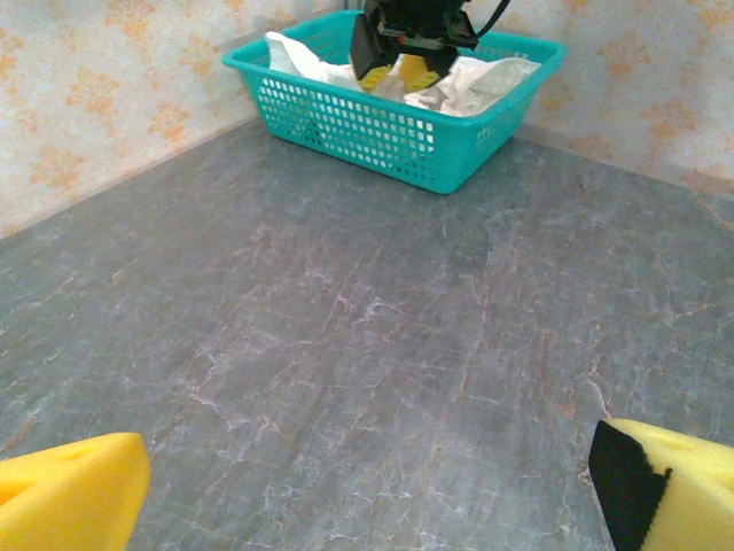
side shift to align with the basket at pixel 379,126:
right: 1.1 cm
the basket at pixel 379,126 approach-axis distance ahead of gripper:
41.5 cm
the basket at pixel 379,126 up/down from approach axis (gripper frame):
up: 0.9 cm
